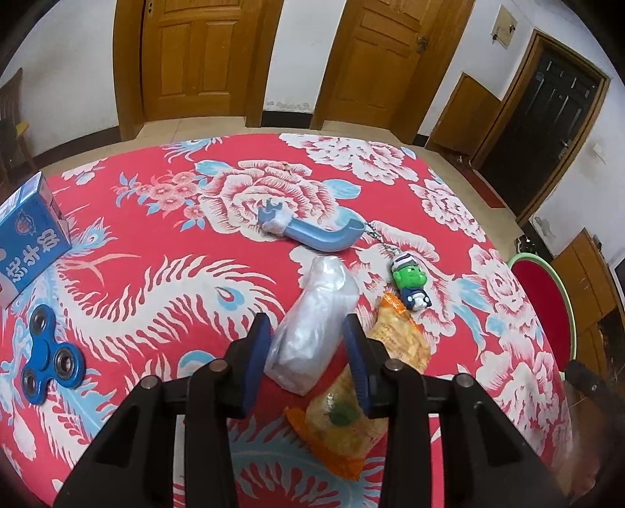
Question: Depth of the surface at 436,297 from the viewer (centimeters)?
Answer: 17.1 cm

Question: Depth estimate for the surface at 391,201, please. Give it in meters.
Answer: 0.235 m

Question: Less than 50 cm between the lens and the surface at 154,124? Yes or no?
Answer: no

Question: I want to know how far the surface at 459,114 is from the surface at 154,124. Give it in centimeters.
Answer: 256.5 cm

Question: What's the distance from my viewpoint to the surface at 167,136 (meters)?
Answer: 1.189 m

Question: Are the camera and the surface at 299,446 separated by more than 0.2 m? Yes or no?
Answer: no

